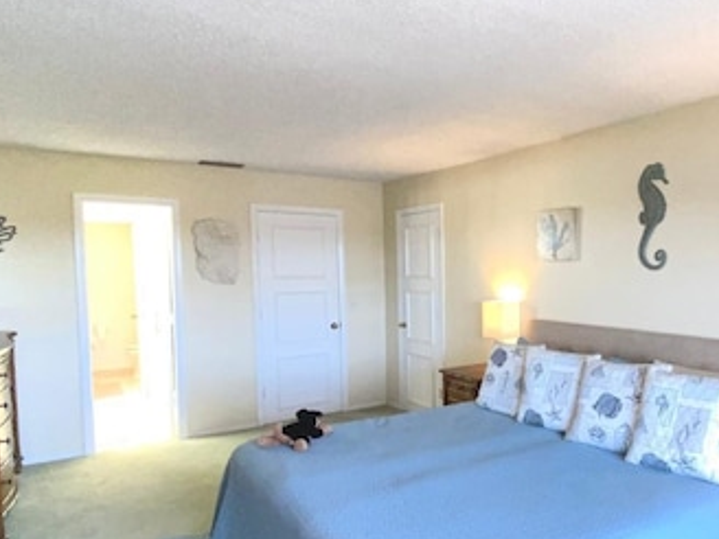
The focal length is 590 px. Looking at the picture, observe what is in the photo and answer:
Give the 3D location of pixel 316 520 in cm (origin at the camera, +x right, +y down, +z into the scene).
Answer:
(-13, 89, 210)

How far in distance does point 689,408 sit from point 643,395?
261mm

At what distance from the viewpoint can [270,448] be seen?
115 inches

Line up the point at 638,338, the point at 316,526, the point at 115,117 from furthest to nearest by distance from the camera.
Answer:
the point at 115,117 → the point at 638,338 → the point at 316,526

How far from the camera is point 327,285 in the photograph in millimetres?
5923

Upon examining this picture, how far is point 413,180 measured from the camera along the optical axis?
18.3ft

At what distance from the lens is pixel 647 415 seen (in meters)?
2.35

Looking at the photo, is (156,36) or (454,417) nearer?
(156,36)

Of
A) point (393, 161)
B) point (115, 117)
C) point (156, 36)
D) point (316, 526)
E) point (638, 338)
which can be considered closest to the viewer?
point (316, 526)

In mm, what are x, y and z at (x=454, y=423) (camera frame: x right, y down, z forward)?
(529, 842, 3100)

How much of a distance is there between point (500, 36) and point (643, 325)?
1.90 m

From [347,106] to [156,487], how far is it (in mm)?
2834

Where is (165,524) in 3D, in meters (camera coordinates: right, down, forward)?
(-1.06, 1.48, 3.63)

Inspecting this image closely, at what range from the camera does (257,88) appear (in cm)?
307

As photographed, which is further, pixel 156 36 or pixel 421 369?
pixel 421 369

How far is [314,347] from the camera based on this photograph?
19.3 feet

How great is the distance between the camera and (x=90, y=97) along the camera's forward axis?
3.37 metres

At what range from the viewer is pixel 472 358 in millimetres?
4823

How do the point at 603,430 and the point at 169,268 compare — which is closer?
the point at 603,430

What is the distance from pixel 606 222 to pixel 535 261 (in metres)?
0.71

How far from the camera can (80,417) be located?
5090 millimetres

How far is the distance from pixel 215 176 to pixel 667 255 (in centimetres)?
383

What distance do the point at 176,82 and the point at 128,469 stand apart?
295 centimetres
